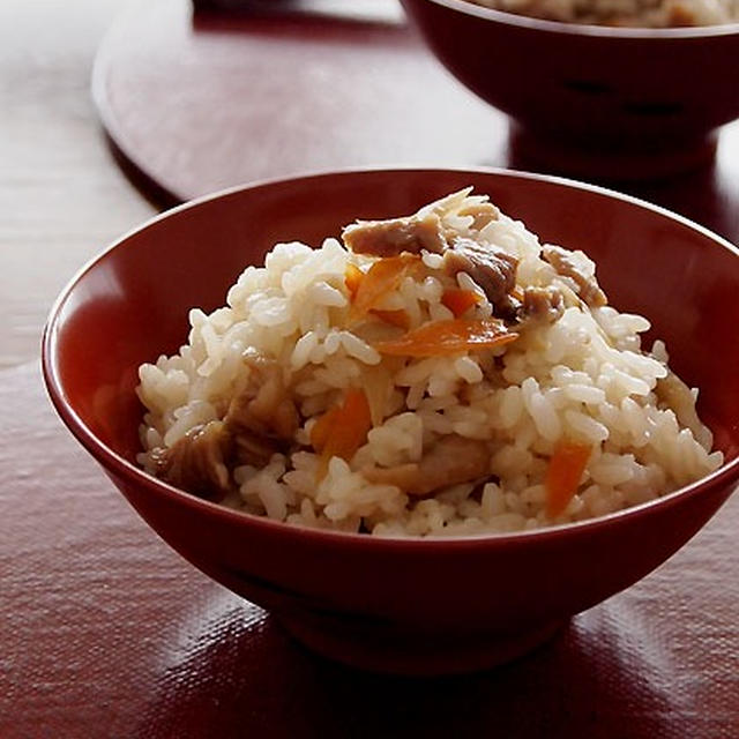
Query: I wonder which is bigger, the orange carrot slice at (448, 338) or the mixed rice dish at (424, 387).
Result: Probably the mixed rice dish.
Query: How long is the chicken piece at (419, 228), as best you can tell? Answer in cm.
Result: About 2.7 cm, I think.
